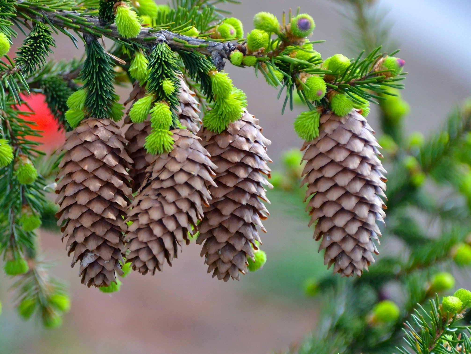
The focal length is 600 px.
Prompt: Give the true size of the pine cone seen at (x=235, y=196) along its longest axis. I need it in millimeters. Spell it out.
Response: One hundred millimetres.

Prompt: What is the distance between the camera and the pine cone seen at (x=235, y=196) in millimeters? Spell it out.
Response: Three hundred forty-eight millimetres.

